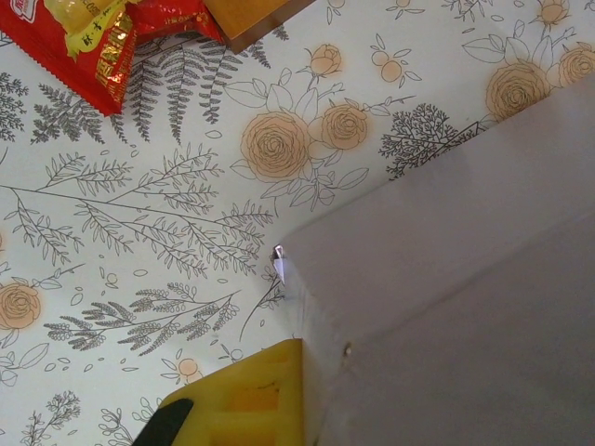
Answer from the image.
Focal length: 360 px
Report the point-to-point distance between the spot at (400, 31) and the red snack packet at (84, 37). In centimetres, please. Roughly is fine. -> Close to 17 centimetres.
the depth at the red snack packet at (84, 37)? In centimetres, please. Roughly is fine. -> 17 centimetres or so.
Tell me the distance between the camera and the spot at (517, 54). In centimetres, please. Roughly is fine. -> Approximately 21 centimetres.
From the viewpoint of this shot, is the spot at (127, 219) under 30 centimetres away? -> Yes
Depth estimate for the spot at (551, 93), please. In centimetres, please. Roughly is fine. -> Roughly 21 centimetres.
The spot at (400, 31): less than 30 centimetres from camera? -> Yes
